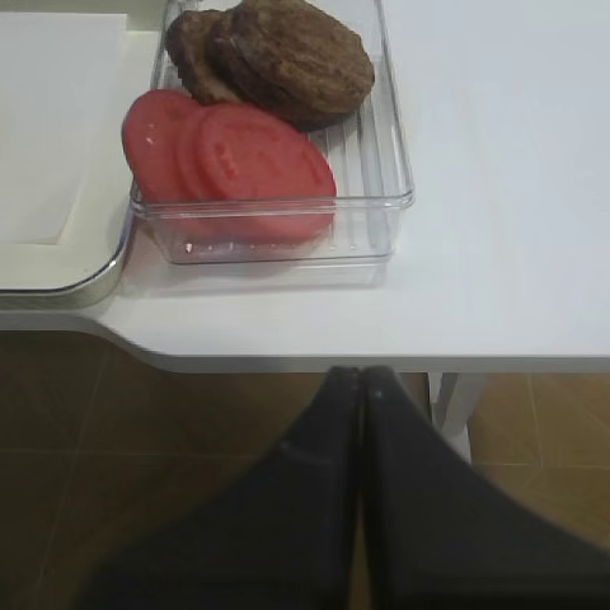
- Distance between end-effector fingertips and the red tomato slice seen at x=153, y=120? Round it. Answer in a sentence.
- I'd put it at 0.25 metres.
